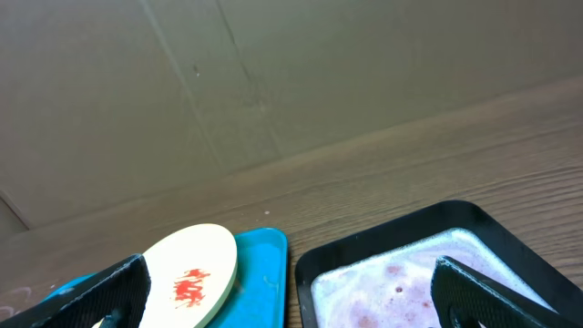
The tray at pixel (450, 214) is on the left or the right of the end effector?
right

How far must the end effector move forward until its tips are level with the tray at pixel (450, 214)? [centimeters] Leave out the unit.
17.7

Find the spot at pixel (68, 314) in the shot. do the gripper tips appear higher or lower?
higher

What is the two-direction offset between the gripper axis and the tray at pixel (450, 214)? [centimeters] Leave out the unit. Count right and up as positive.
(16.2, -9.9)

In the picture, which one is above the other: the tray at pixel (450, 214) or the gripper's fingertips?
the tray at pixel (450, 214)

